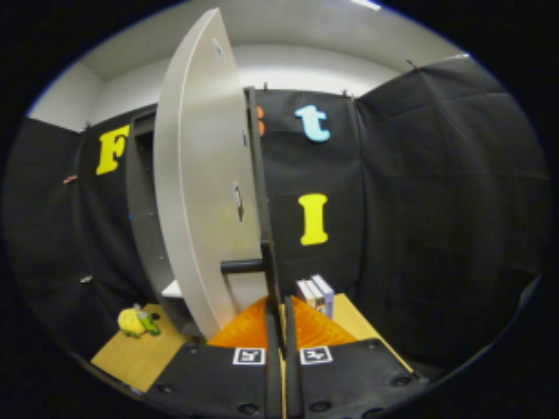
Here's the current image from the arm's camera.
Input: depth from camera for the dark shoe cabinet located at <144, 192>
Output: I'd estimate 45 centimetres.
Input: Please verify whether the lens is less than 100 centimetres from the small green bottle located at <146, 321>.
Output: yes
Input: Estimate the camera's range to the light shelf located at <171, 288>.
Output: The depth is 46 centimetres.
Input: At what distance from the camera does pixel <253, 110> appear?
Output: Maybe 39 centimetres.
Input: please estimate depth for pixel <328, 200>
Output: Its depth is about 104 centimetres.
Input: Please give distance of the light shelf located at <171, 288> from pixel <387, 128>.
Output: Estimated: 124 centimetres.
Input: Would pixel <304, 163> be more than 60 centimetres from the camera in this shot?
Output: yes
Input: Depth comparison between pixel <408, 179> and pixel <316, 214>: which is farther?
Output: That's pixel <316, 214>.
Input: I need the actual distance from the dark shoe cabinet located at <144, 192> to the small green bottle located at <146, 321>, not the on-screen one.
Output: Around 56 centimetres, point to point.
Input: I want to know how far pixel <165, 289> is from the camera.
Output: 45 centimetres from the camera.
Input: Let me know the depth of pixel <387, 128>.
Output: Depth: 82 centimetres.
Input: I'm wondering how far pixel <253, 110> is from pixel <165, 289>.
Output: Looks like 61 centimetres.
